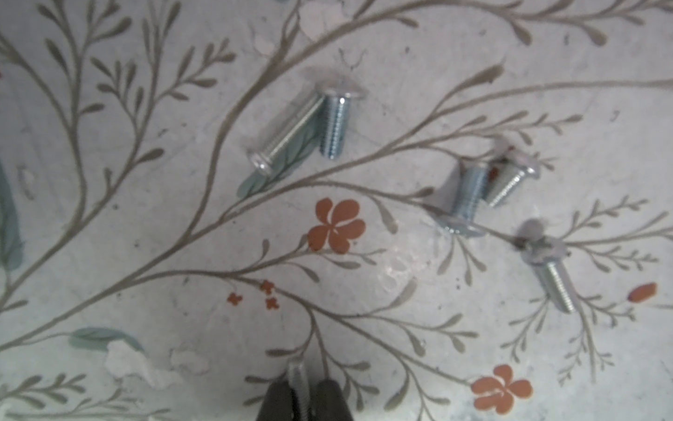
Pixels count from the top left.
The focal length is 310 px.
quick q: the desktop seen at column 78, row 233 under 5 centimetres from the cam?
no

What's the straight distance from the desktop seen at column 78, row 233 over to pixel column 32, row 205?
1.2 centimetres

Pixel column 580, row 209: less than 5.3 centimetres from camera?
no

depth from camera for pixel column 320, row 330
9.1 centimetres

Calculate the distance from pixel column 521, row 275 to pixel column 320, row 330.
6.1 centimetres

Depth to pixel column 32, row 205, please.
7.5 centimetres

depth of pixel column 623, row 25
8.3 centimetres

